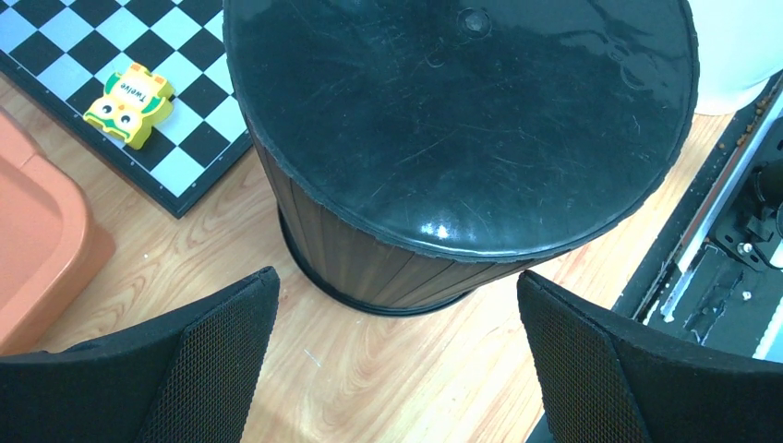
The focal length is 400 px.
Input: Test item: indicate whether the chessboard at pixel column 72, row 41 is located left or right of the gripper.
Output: Left.
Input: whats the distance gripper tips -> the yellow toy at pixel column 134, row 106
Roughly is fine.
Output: 34 cm.
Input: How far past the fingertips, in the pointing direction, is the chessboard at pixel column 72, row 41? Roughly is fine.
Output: 30 cm.
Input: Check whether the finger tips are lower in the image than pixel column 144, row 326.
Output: No.
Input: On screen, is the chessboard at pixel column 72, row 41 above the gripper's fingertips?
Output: Yes.
